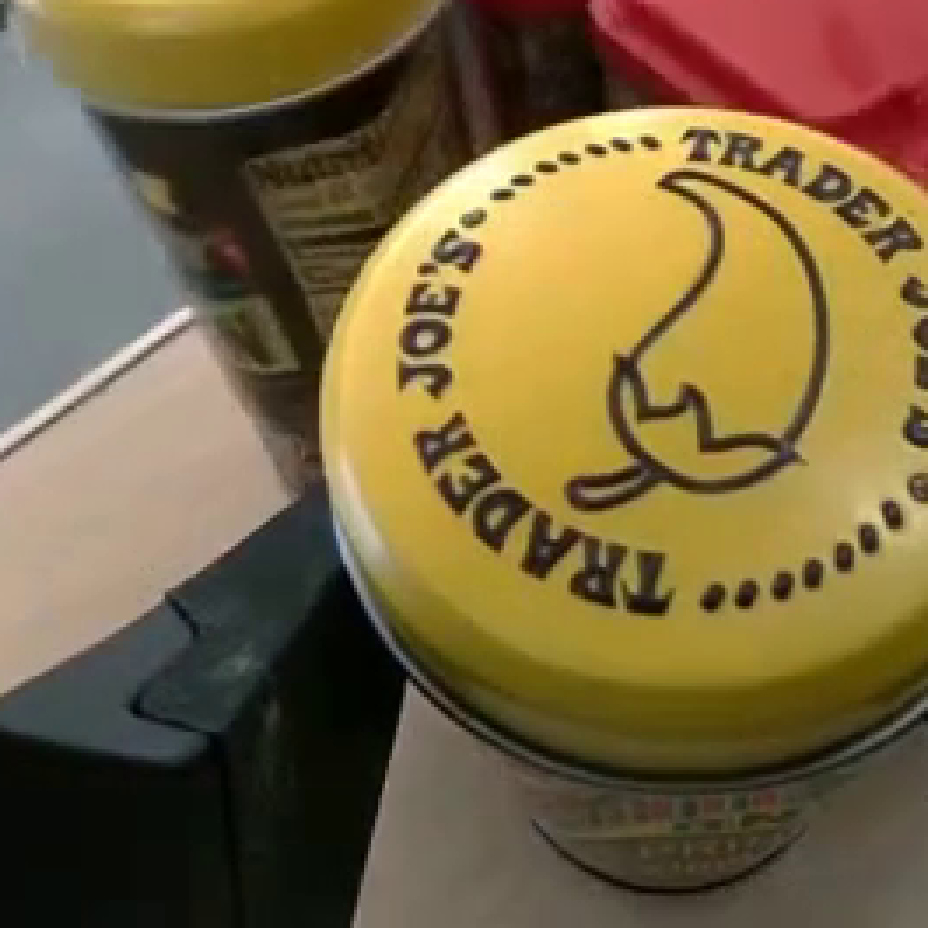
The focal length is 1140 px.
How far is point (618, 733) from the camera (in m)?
0.066
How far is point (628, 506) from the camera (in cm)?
7.0
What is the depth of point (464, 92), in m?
0.143
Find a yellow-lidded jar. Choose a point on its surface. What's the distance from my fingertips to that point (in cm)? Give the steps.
Where the fingertips would meet: pixel (641, 505), depth ≈ 11.0 cm
Yellow-lidded jar: pixel (684, 492), depth ≈ 7.0 cm
Ahead = object depth − fingertip depth = 7.0 − 11.0 = -4.0 cm
Right of the fingertips ≈ -0.1 cm
Down from the fingertips ≈ -0.8 cm
Total distance = √(ahead² + right² + down²) = √((-4.0)² + (-0.1)² + (-0.8)²) = 4.1 cm
